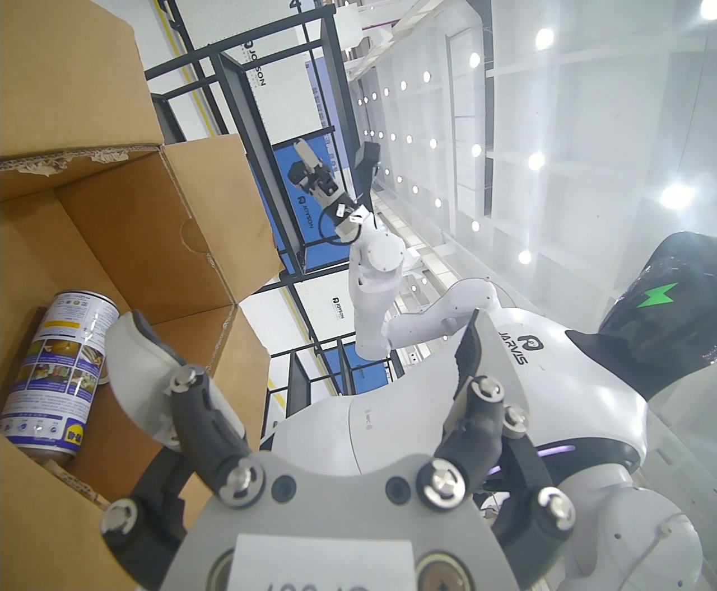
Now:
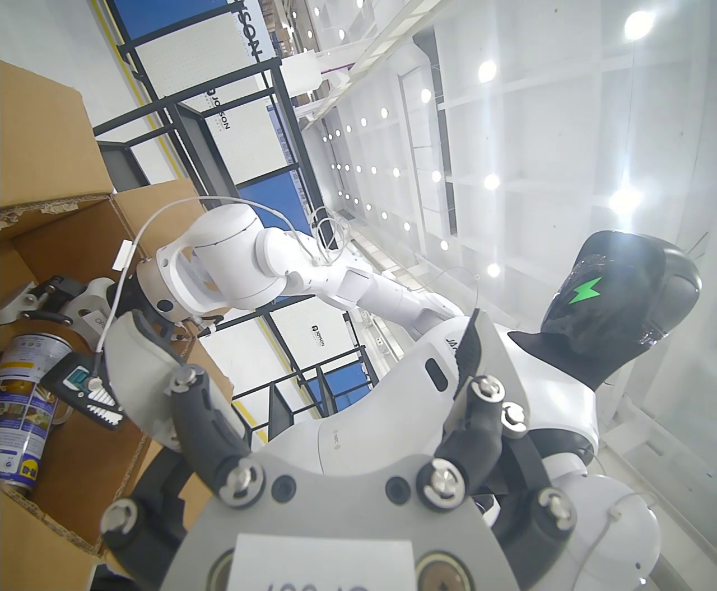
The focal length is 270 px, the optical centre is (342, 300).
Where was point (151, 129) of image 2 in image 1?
[186, 82]
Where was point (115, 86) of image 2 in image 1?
[150, 35]
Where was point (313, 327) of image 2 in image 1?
[335, 299]
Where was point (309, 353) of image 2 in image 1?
[328, 325]
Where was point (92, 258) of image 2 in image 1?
[139, 213]
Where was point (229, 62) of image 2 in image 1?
[268, 12]
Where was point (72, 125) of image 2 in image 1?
[125, 65]
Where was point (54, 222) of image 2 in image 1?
[101, 173]
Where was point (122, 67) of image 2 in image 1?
[159, 15]
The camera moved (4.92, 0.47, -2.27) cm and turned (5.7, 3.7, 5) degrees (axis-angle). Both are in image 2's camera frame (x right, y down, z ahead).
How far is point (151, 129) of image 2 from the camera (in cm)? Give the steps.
Match in image 1: (186, 82)
Lens distortion: too large to triangulate
Estimated depth: about 227.7 cm
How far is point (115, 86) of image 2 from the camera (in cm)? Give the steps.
Match in image 1: (150, 35)
Lens distortion: too large to triangulate
Estimated depth: about 190.0 cm
